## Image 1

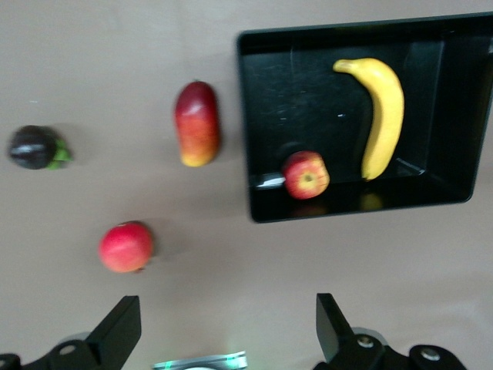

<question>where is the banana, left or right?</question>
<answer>Right</answer>
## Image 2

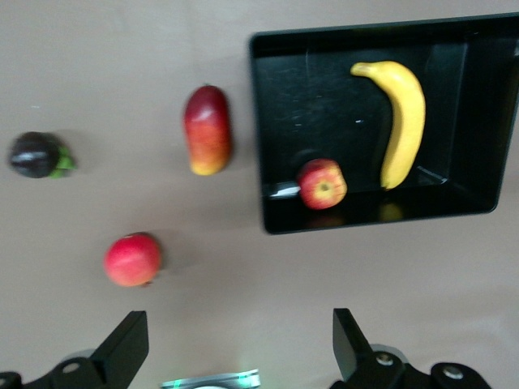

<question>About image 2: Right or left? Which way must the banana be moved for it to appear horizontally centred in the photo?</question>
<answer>Left</answer>
